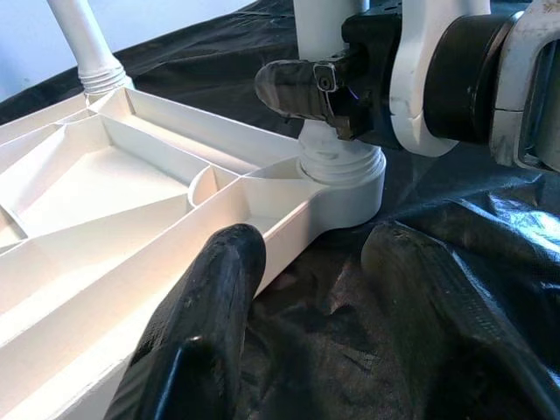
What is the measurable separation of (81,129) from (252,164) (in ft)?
0.575

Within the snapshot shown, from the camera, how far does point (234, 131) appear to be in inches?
10.93

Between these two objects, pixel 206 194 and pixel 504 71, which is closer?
pixel 504 71

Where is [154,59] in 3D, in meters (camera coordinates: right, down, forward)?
(-0.202, -0.230, 0.551)

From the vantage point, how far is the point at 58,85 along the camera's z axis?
50.6 centimetres

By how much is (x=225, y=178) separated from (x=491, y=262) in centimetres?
16.0

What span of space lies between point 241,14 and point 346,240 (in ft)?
2.021

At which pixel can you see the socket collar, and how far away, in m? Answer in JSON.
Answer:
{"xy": [337, 166], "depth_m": 0.195}

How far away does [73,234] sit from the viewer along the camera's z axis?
0.201 metres

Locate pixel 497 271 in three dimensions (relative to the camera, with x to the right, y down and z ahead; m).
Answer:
(0.109, 0.033, 0.182)

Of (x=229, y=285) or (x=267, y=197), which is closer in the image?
(x=229, y=285)

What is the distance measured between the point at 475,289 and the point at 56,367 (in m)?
0.180

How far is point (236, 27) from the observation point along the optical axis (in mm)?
613

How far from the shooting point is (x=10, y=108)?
46.5 cm

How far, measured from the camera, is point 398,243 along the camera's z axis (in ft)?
0.280

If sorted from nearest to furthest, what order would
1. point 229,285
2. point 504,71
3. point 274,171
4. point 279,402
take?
point 229,285 < point 504,71 < point 279,402 < point 274,171

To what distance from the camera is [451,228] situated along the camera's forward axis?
206mm

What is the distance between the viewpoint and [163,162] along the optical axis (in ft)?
0.939
